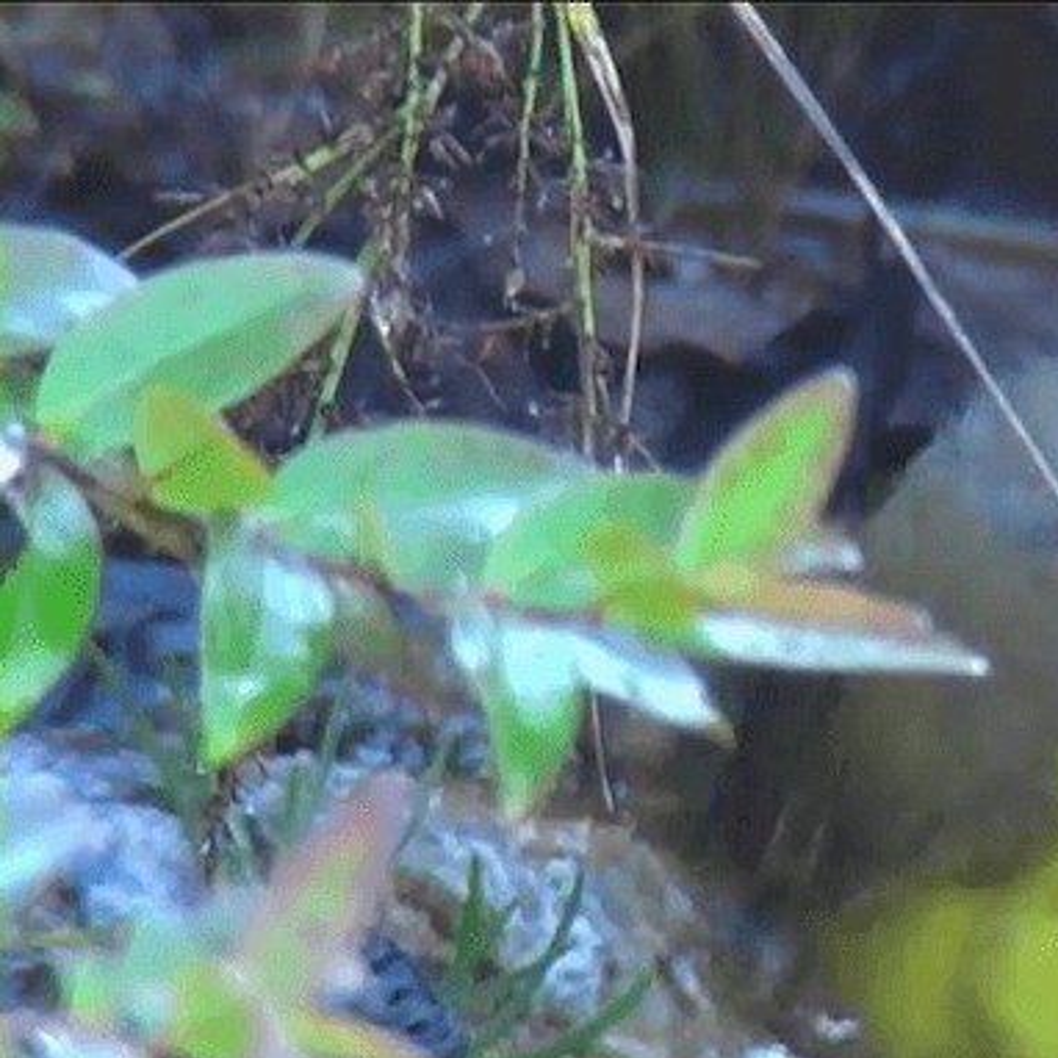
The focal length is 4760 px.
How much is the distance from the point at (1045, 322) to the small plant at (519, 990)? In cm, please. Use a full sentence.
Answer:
The point at (1045, 322) and the small plant at (519, 990) are 31.3 centimetres apart.
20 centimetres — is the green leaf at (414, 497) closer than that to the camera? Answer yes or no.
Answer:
no
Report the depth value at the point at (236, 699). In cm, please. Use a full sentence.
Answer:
The camera is separated from the point at (236, 699) by 45.8 centimetres.
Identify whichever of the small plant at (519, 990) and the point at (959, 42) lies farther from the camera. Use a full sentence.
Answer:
Comparing the point at (959, 42) and the small plant at (519, 990), the more distant object is the point at (959, 42).
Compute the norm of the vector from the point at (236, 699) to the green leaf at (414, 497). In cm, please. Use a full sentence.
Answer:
distance from the point at (236, 699) to the green leaf at (414, 497) is roughly 2.8 centimetres
